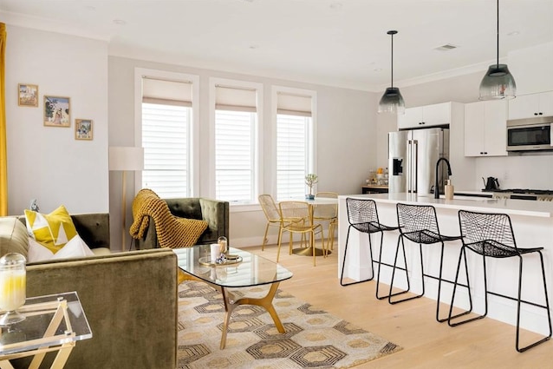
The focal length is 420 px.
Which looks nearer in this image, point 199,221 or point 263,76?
point 199,221

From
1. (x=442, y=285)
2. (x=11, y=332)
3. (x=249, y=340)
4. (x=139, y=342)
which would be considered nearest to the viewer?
(x=11, y=332)

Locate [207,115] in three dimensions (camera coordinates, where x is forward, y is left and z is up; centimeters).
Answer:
(620, 101, 102)

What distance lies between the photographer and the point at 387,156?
7.89m

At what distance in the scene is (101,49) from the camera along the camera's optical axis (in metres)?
4.91

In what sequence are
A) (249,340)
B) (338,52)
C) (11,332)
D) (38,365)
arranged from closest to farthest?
(11,332), (38,365), (249,340), (338,52)

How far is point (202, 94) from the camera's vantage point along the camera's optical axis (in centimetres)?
616

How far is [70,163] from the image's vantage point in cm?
474

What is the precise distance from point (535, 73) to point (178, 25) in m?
4.39

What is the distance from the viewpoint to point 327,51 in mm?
5660

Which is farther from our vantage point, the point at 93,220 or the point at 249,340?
the point at 93,220

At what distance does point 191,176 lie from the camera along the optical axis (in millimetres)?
6113

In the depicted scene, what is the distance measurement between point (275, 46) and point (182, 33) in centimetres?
119

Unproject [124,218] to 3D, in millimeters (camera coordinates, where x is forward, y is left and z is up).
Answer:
(5332, 1921, -427)

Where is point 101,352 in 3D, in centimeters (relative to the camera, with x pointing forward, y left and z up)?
(203, 84, -80)

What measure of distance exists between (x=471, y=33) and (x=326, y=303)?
349cm

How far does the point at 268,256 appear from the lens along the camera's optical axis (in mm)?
5895

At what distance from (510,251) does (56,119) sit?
4.57 meters

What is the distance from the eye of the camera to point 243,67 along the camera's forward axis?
21.1ft

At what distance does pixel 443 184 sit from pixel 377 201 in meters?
2.26

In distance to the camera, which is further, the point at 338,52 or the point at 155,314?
the point at 338,52

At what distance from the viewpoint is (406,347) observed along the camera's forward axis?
2928mm

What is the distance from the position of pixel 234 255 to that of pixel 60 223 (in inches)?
58.8
